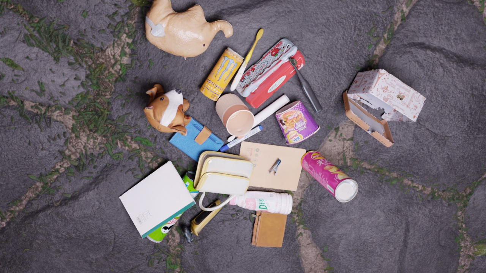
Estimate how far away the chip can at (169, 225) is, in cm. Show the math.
Edges: (194, 172), (152, 241)
True size across the line of sight ≈ 24.9 cm
Size in the image = √((194 - 152)² + (241 - 172)²) = 81 px
Focal length ≈ 350 px
Depth = focal length · true size / size in the image = 350 · 24.9 / 81 = 107.6 cm
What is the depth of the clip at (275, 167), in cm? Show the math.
Edges: (279, 158), (270, 173)
True size across the line of sight ≈ 5.4 cm
Size in the image = √((279 - 270)² + (173 - 158)²) = 17 px
Depth = focal length · true size / size in the image = 350 · 5.4 / 17 = 111.2 cm
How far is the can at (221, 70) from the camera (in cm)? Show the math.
Edges: (236, 52), (206, 97)
True size across the line of sight ≈ 15.0 cm
Size in the image = √((236 - 206)² + (97 - 52)²) = 54 px
Depth = focal length · true size / size in the image = 350 · 15.0 / 54 = 97.2 cm
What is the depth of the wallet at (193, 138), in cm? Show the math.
Edges: (185, 126), (218, 150)
True size across the line of sight ≈ 12.1 cm
Size in the image = √((218 - 185)² + (150 - 126)²) = 41 px
Depth = focal length · true size / size in the image = 350 · 12.1 / 41 = 103.3 cm
